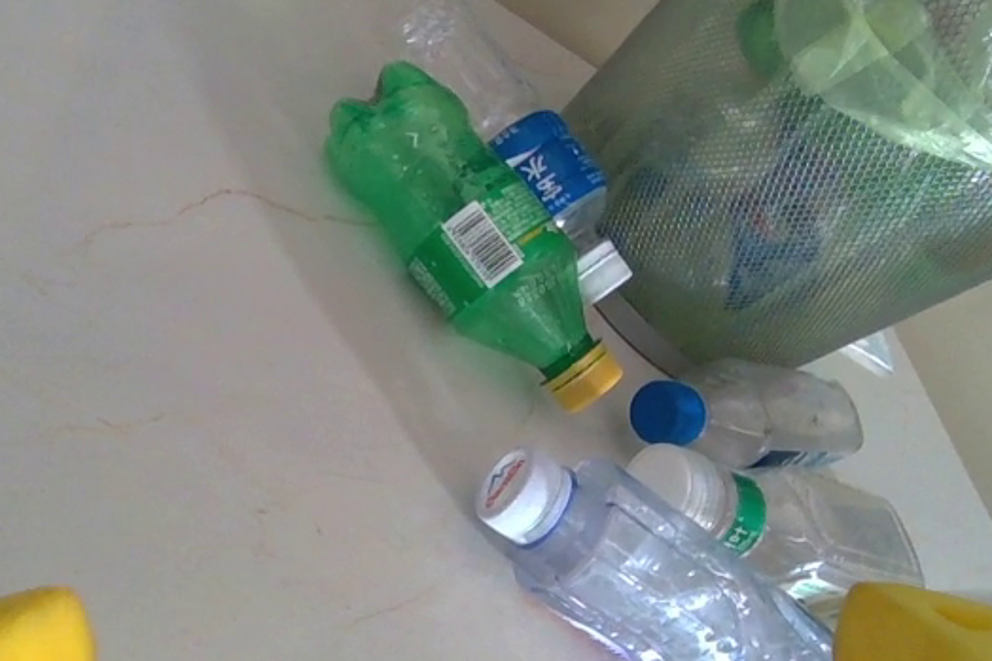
> Suppose the camera were aimed squarely at the green wrap label at column 744, row 533. Which way, left or right, should it pan to center the yellow cap at column 593, row 375?
Left.
> Would sliding the green wrap label at column 744, row 533 a little rightward in the image bring it nearer to the blue label at column 538, row 148?
No.
